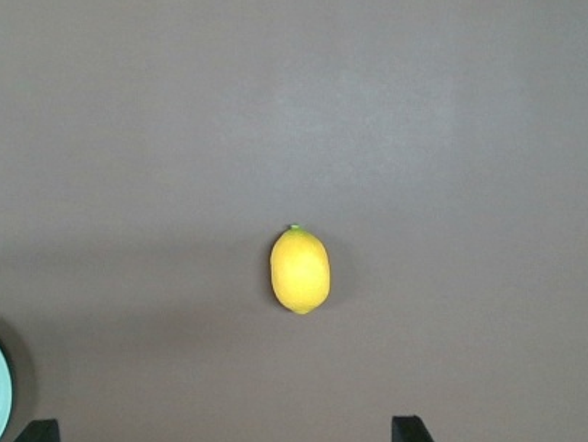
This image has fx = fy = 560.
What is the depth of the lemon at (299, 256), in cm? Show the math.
Actual size ≈ 9.2 cm
Edge pixels: (297, 225), (303, 314)
Apparent size = √((303 − 297)² + (314 − 225)²) = 89 px
Depth = focal length × actual size / apparent size = 560 × 9.2 / 89 = 57.9 cm
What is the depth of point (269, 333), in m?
0.626
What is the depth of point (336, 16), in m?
0.597
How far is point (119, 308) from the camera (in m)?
0.621
